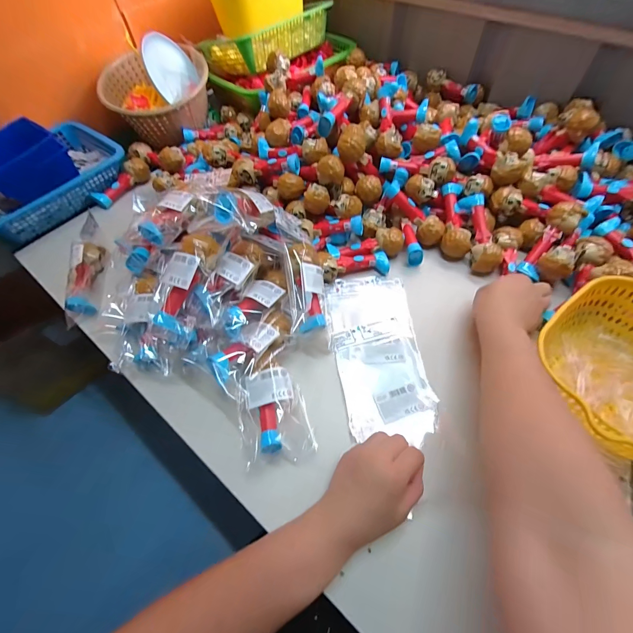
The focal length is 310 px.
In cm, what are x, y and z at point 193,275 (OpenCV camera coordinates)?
(-14.3, -4.7, 35.5)

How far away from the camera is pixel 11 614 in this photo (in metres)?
1.15

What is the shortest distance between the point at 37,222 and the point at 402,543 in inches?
30.00

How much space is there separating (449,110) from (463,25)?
8.77 inches

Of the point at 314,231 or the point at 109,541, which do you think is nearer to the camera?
the point at 314,231

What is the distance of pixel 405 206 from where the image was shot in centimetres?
50.9

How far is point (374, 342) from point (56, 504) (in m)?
1.65

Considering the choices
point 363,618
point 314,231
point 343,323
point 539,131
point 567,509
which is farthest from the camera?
point 539,131

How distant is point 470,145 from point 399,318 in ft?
1.10

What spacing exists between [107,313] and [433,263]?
523mm

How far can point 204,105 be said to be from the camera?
0.69m

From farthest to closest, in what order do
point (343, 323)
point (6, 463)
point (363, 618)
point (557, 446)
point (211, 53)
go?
point (6, 463) → point (211, 53) → point (343, 323) → point (363, 618) → point (557, 446)

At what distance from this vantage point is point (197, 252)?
0.37 metres

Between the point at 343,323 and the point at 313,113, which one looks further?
the point at 313,113

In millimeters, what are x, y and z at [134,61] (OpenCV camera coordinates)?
(-414, -582, 701)

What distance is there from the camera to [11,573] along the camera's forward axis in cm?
118.1

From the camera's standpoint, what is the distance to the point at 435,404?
0.39 m

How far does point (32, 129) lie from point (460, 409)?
2.923 ft

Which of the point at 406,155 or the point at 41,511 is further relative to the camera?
the point at 41,511

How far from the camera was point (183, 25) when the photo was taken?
76.5 cm

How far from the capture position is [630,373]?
391 mm

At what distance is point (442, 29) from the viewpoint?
0.66m

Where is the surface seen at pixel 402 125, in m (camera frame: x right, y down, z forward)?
(0.160, -0.356, 0.573)
